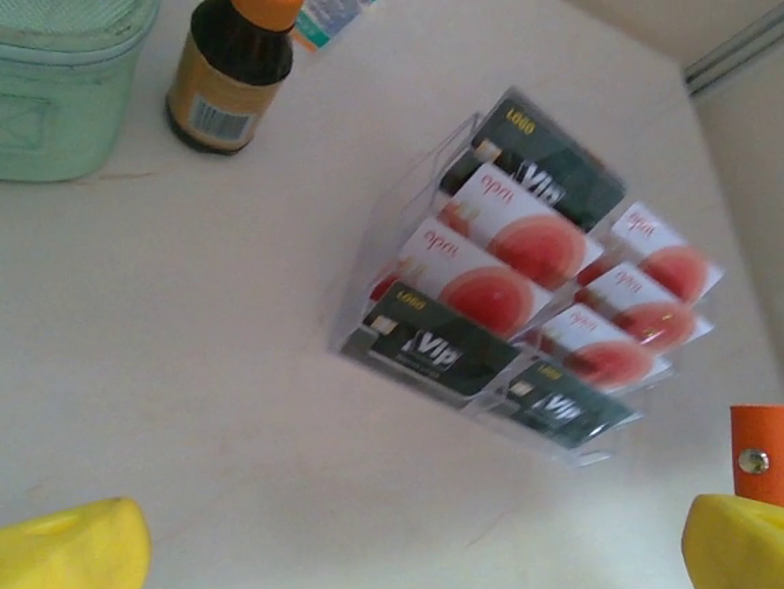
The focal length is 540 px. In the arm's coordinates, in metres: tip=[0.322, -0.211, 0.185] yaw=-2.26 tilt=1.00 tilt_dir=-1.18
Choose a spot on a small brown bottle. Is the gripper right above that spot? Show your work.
Small brown bottle: at (234, 73)
Spot straight below the gripper: (174, 537)
Gap right in the picture: about -0.019 m, ignoring height (the point only appears right of the landing spot because of the viewpoint)
Gap up in the picture: about 0.182 m
Picture right, in the arm's axes = (cos(yaw), sin(yaw)) = (cos(-2.26), sin(-2.26)) = (-0.636, -0.772)
Picture up, in the arm's axes = (-sin(yaw), cos(yaw)) = (0.772, -0.636)
Move = gap right * picture right + gap up * picture up = -0.019 * (-0.636, -0.772) + 0.182 * (0.772, -0.636) = (0.153, -0.101) m
Goal = tip + move = (0.322, -0.211) + (0.153, -0.101) = (0.475, -0.312) m
Distance to move = sqrt(0.153^2 + (-0.101)^2) = 0.183 m
Lined up (within 0.02 m)? 0.183 >= 0.02, so no
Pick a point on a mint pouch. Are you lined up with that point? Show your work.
Mint pouch: at (48, 92)
Spot straight below the gripper: (174, 537)
Gap right in the picture: about -0.078 m
Gap up in the picture: about 0.143 m
Picture right, in the arm's axes = (cos(yaw), sin(yaw)) = (cos(-2.26), sin(-2.26)) = (-0.636, -0.772)
Picture up, in the arm's axes = (-sin(yaw), cos(yaw)) = (0.772, -0.636)
Move = gap right * picture right + gap up * picture up = -0.078 * (-0.636, -0.772) + 0.143 * (0.772, -0.636) = (0.160, -0.031) m
Goal = tip + move = (0.322, -0.211) + (0.160, -0.031) = (0.482, -0.242) m
Distance to move = sqrt(0.160^2 + (-0.031)^2) = 0.163 m
Lined up (within 0.02 m)? 0.163 >= 0.02, so no
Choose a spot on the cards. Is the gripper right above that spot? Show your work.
Cards: at (527, 291)
Spot straight below the gripper: (174, 537)
Gap right in the picture: about 0.143 m
Gap up in the picture: about 0.120 m
Picture right, in the arm's axes = (cos(yaw), sin(yaw)) = (cos(-2.26), sin(-2.26)) = (-0.636, -0.772)
Picture up, in the arm's axes = (-sin(yaw), cos(yaw)) = (0.772, -0.636)
Move = gap right * picture right + gap up * picture up = 0.143 * (-0.636, -0.772) + 0.120 * (0.772, -0.636) = (0.002, -0.187) m
Goal = tip + move = (0.322, -0.211) + (0.002, -0.187) = (0.324, -0.398) m
Distance to move = sqrt(0.002^2 + (-0.187)^2) = 0.187 m
Lined up (within 0.02 m)? 0.187 >= 0.02, so no
